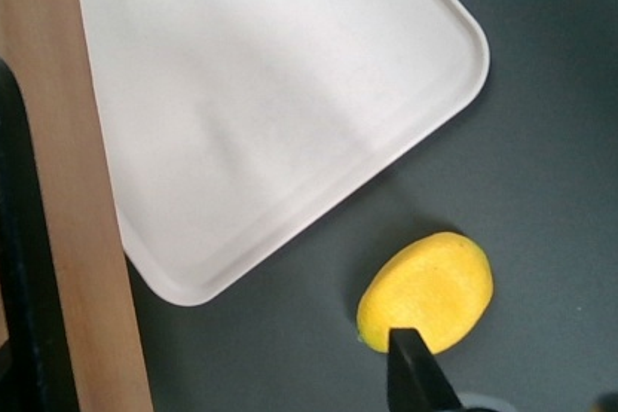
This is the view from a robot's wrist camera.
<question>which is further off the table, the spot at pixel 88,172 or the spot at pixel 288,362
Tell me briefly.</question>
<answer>It's the spot at pixel 88,172.</answer>
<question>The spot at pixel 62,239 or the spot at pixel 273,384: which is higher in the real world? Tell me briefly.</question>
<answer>The spot at pixel 62,239 is higher.</answer>
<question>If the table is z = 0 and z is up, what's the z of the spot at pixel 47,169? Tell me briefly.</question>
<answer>Its height is 18.8 cm.</answer>
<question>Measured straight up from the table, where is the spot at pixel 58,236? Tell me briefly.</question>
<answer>Its height is 19.3 cm.</answer>
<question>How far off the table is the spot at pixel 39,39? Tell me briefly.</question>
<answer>It's 17.3 cm up.</answer>
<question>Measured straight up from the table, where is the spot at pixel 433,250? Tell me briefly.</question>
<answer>It's 3.5 cm up.</answer>
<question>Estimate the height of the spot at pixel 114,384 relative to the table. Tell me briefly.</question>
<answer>It's 18.4 cm up.</answer>
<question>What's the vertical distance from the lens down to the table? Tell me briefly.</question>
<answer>The camera is at 36.2 cm.</answer>
